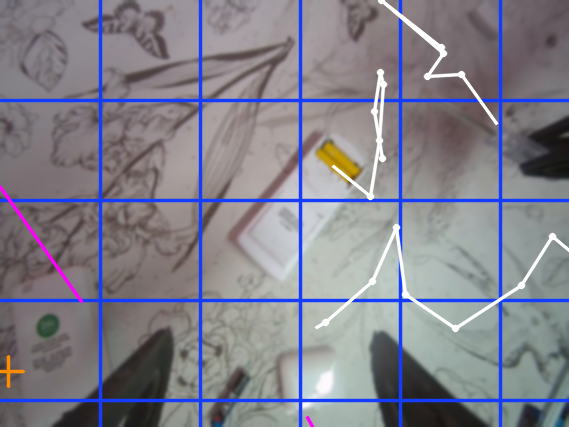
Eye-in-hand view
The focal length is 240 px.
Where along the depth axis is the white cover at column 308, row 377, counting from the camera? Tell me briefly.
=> Maybe 0.20 m.
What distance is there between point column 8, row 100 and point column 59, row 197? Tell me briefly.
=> I get 0.11 m.
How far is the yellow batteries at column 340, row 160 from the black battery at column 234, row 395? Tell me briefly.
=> Around 0.22 m.
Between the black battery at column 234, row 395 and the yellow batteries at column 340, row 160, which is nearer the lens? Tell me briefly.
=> the black battery
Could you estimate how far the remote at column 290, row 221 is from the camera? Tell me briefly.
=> The remote at column 290, row 221 sits about 0.22 m away.
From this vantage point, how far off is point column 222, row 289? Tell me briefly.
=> 0.22 m.
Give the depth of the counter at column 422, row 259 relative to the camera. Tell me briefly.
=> Estimated at 0.26 m.
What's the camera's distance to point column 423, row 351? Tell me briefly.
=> Close to 0.24 m.
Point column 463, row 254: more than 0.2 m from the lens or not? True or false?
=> true
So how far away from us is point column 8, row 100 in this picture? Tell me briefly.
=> 0.22 m.
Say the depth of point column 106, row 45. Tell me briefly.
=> I'd say 0.24 m.
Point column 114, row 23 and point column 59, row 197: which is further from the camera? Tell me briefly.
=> Point column 114, row 23 is the farther one.
